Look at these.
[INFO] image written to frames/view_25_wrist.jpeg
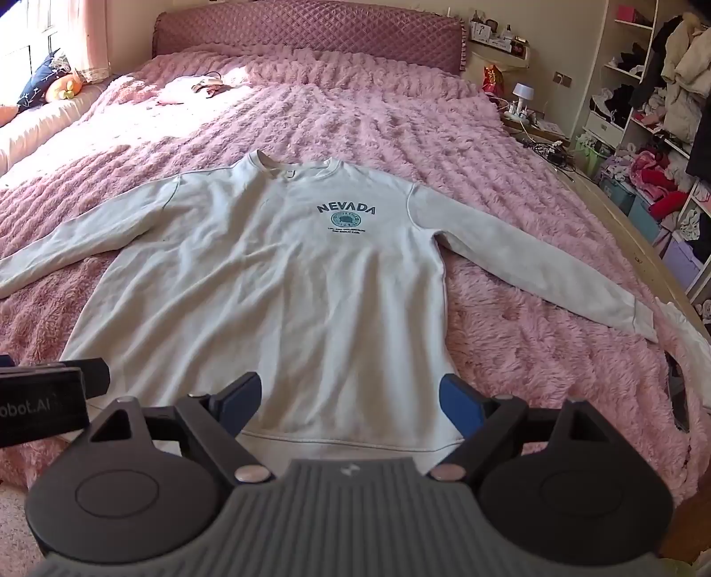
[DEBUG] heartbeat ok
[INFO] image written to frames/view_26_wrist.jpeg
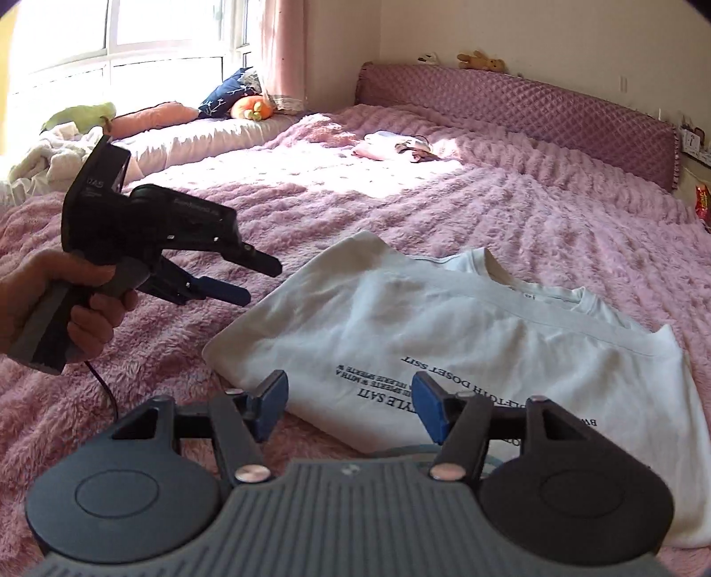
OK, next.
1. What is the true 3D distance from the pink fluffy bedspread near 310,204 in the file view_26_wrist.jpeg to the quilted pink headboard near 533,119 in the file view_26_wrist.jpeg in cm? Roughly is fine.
around 154 cm
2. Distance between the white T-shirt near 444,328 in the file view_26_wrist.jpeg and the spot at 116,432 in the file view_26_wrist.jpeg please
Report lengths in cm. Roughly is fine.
around 29 cm
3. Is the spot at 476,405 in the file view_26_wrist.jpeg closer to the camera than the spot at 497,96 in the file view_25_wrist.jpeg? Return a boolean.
true
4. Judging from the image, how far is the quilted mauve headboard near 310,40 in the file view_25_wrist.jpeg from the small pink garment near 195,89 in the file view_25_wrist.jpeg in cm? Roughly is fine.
around 89 cm
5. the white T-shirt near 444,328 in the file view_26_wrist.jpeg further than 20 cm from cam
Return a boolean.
true
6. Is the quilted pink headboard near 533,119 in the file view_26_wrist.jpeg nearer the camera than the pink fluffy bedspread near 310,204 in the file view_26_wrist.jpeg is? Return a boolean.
false
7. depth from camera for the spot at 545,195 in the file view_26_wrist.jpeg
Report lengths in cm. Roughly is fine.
around 96 cm
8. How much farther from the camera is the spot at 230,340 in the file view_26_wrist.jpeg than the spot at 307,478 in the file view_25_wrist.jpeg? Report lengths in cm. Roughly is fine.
24 cm
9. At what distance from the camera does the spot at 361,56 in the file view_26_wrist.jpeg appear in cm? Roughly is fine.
around 179 cm
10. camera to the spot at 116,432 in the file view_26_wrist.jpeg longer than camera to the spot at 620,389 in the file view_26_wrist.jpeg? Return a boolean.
false
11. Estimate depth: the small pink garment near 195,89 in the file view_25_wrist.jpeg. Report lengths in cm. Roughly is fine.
around 112 cm
